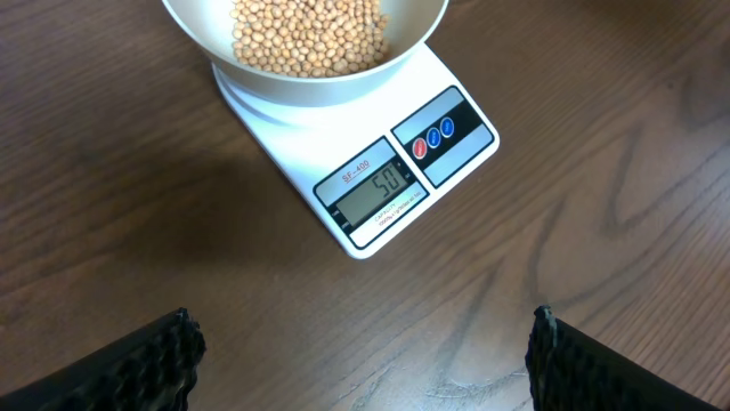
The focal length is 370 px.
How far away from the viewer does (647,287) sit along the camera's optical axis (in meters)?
0.299

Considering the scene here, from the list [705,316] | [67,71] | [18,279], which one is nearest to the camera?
[18,279]

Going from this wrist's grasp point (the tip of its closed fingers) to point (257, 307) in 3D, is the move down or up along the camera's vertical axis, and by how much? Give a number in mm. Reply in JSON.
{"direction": "down", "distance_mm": 37}

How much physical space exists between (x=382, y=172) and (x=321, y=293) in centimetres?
9.7

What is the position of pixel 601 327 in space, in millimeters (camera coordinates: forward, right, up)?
(286, 182, -95)

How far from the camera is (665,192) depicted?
32.3cm

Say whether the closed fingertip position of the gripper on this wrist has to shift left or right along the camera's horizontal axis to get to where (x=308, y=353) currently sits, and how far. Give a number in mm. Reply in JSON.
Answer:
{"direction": "left", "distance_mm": 40}

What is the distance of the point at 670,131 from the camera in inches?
13.35

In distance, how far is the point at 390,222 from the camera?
26.8 cm

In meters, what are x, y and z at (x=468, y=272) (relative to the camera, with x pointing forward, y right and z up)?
(0.282, 0.076, -0.051)

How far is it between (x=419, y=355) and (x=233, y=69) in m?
0.218

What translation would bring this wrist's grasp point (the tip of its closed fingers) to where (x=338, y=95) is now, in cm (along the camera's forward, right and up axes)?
(11.4, -1.6, 9.6)

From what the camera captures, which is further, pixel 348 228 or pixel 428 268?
pixel 428 268

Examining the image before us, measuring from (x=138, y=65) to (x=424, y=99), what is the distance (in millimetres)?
223

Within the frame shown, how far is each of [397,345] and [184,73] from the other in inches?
10.32

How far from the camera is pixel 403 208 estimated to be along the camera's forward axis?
0.889 ft

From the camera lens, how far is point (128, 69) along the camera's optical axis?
0.283 meters

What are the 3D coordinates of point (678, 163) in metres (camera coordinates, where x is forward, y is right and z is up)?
(0.331, 0.281, 0.038)

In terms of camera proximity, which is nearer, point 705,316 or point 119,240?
point 119,240

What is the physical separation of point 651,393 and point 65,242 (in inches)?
12.34

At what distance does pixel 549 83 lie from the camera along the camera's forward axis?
1.093 ft

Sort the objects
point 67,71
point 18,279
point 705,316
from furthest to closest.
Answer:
point 705,316 → point 67,71 → point 18,279

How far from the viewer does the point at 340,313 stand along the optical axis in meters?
0.262

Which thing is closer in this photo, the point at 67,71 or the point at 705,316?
the point at 67,71

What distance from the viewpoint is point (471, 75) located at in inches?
12.76

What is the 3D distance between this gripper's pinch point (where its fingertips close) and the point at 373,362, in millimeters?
179

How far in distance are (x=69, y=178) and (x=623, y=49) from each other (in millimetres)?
487
